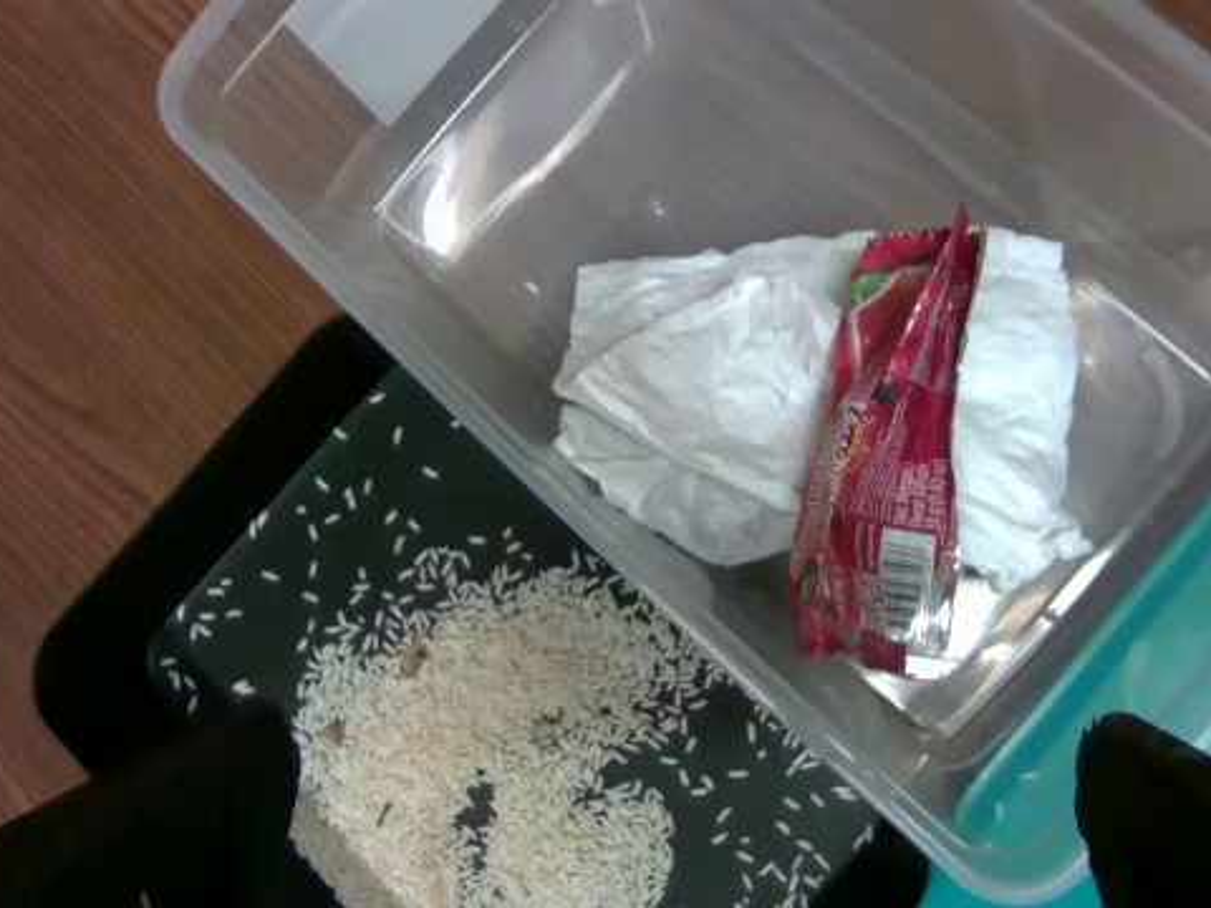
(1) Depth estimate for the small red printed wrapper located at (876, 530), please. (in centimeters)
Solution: 24.5 centimeters.
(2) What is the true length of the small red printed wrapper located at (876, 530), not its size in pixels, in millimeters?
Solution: 129 millimeters.
